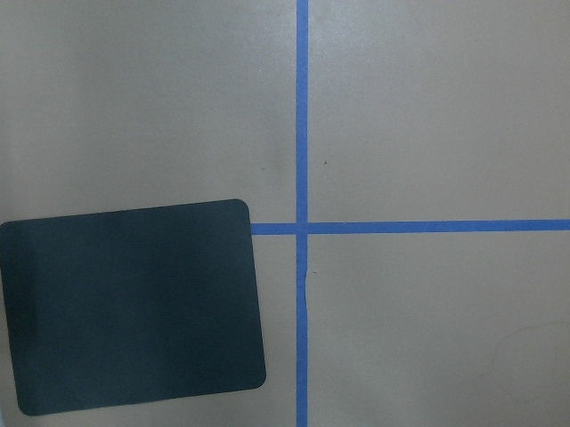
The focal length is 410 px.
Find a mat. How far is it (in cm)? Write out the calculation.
Position in the image: (134, 307)
Endpoints: (7, 320), (257, 293)
Size in the image = sqrt((257 - 7)^2 + (320 - 293)^2) = 251 px
Real size ≈ 21.0 cm
Depth = focal length * real size / size in the image = 410 * 21.0 / 251 = 34.3 cm
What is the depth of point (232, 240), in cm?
35.2
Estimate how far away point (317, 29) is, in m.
0.353
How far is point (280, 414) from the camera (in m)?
0.360
